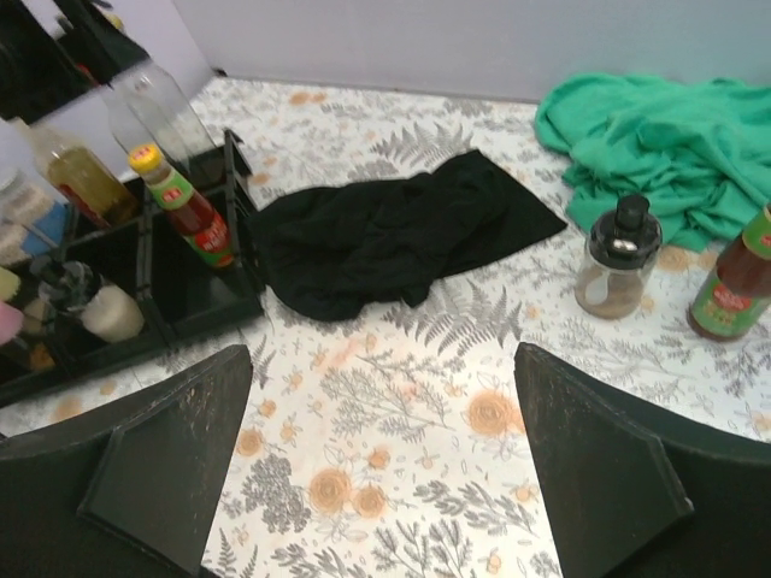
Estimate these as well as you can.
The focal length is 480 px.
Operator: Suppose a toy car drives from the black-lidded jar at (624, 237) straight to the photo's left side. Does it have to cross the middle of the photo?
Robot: yes
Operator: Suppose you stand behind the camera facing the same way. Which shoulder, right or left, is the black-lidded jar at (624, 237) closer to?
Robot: right
